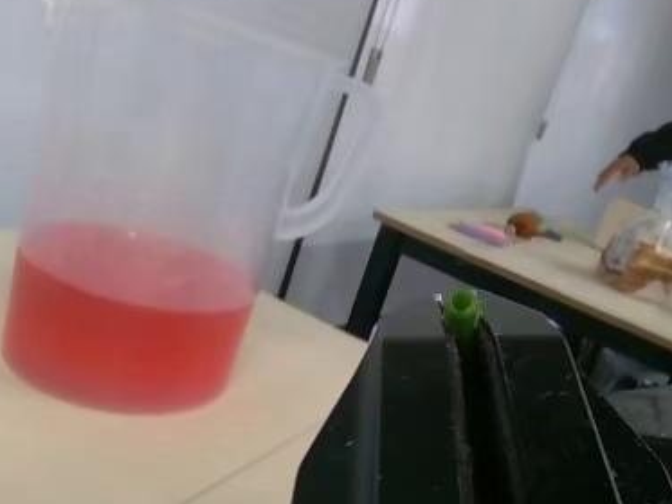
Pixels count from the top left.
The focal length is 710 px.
Operator: Is the point at 222,312 more distant from the camera than 24 cm?
Robot: yep
Operator: Report the depth value at the point at 512,326.
Robot: about 7.6 cm
Operator: Tell me: the point at 65,31 or the point at 492,243, which is nearer the camera?
Robot: the point at 65,31
